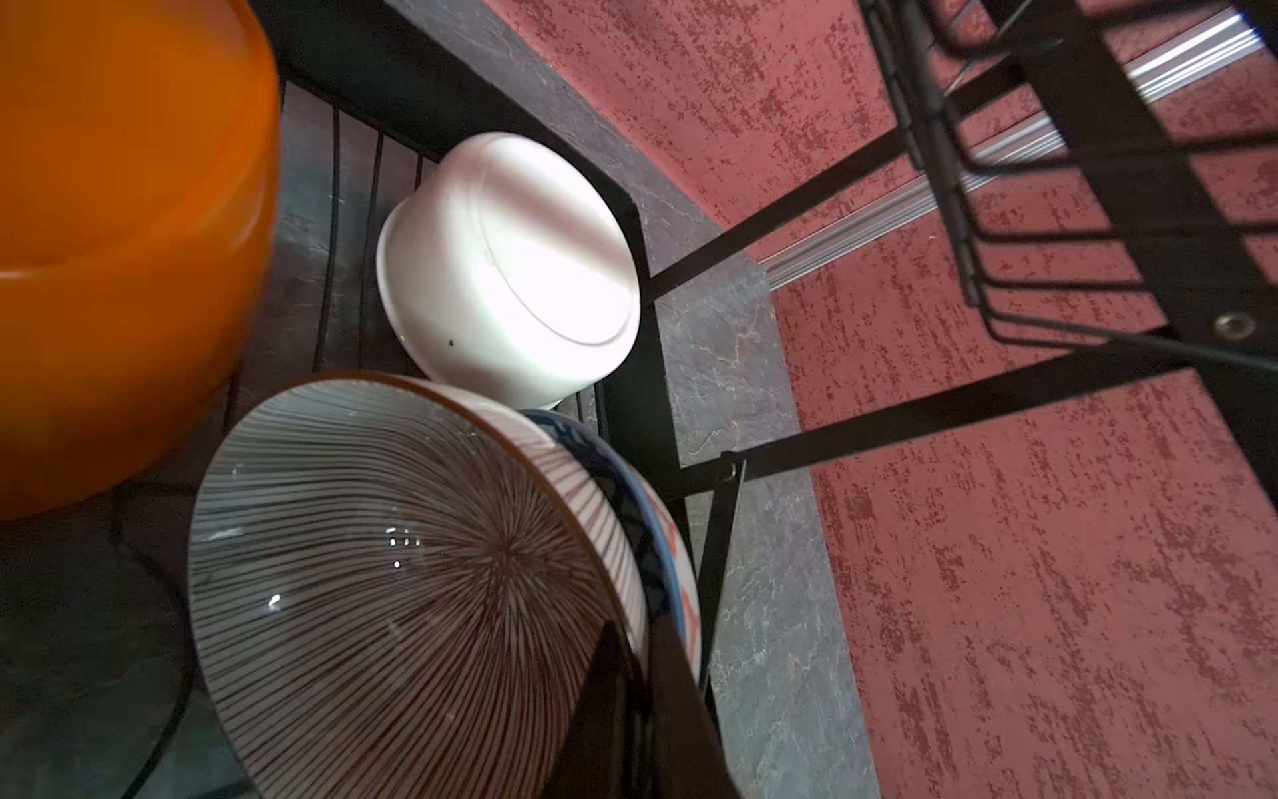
Q1. To hold on to the plain orange rounded-square bowl at [117, 242] for as long as possible while panning, which way should the camera go, right or left?
A: left B: right
A1. A

Q2. If you stood in front of the camera, facing it, which way, left or right, would you turn your head to look straight at the plain orange rounded-square bowl at [117, 242]?
A: right B: left
A2. A

